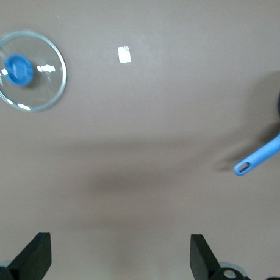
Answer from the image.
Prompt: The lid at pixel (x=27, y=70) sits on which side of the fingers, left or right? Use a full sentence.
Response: Relative to the gripper, the lid at pixel (x=27, y=70) is on the left.

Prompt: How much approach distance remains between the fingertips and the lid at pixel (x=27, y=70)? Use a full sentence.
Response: The fingertips would draw even with the lid at pixel (x=27, y=70) after a forward move of 33.3cm.

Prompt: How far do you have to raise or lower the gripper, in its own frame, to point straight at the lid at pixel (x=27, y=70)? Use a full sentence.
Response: On the wrist cam picture, the lid at pixel (x=27, y=70) is away from where the fingers aim, vertically, by 19.4cm up.

